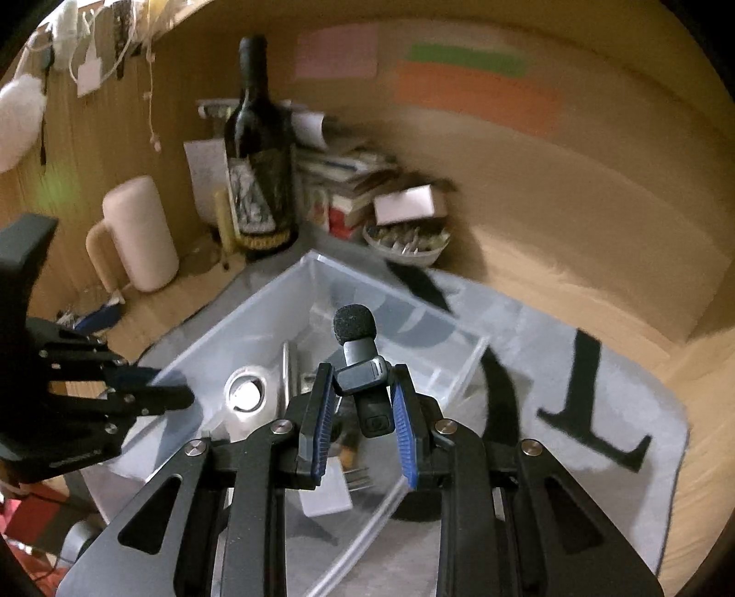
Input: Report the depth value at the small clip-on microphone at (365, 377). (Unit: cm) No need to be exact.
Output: Approximately 11 cm.
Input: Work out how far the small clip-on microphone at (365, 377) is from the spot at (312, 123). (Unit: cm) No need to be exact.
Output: Approximately 27 cm.
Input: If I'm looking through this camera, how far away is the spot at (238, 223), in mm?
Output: Approximately 299 mm.
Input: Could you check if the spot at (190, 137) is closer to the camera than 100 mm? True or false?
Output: False.
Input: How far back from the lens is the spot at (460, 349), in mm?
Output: Approximately 199 mm.
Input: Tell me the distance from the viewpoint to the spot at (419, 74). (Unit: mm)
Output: Approximately 261 mm.
